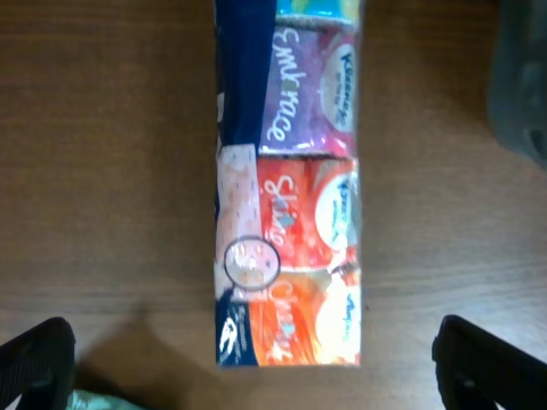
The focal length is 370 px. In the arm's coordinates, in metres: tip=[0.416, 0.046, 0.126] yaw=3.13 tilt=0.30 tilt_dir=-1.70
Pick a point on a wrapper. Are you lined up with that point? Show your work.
Wrapper: pixel (288, 193)
Where the gripper would land: (259, 255)
Offset right in the picture ≈ 0.012 m
Offset up in the picture ≈ 0.029 m
Picture right, in the arm's axes = (cos(yaw), sin(yaw)) = (cos(3.13), sin(3.13)) = (-1.000, 0.012)
Picture up, in the arm's axes = (-sin(yaw), cos(yaw)) = (-0.012, -1.000)
Move = offset right × picture right + offset up × picture up = 0.012 × (-1.000, 0.012) + 0.029 × (-0.012, -1.000) = (-0.012, -0.029) m
Goal = tip + move = (0.416, 0.046) + (-0.012, -0.029) = (0.404, 0.017) m
Distance to move = √((-0.012)² + (-0.029)²) = 0.031 m
Lined up (within 0.02 m)? 0.031 ≥ 0.02, so no
